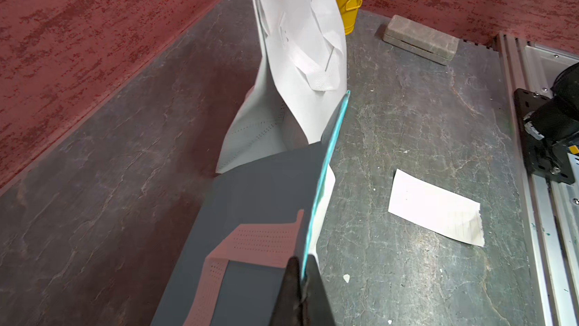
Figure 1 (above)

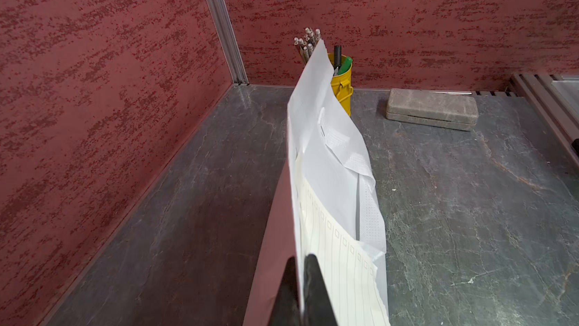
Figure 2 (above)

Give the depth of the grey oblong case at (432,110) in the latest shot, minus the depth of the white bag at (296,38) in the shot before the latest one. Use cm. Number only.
20.7
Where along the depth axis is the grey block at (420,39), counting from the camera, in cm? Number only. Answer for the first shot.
53.3
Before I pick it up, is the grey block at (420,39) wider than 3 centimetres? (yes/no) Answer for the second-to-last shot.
Yes
